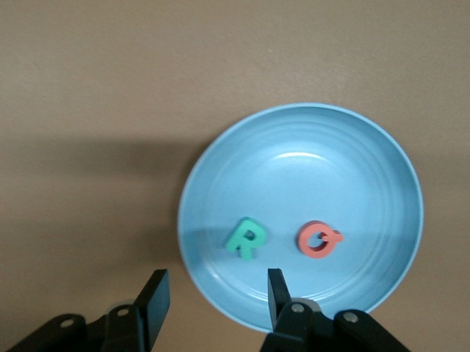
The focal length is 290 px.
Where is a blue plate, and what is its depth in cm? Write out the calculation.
Pixel: (308, 162)
Opposite edges: (178, 238), (421, 189)
Size in the image = √((421 − 178)² + (238 − 189)²) = 248 px
Physical size ≈ 19.5 cm
Distance from the camera = focal length × physical size / size in the image = 290 × 19.5 / 248 = 22.8 cm
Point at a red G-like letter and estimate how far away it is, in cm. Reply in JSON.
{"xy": [318, 239], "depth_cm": 24.9}
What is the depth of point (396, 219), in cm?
24.0
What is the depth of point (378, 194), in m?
0.242
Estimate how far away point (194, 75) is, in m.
0.226
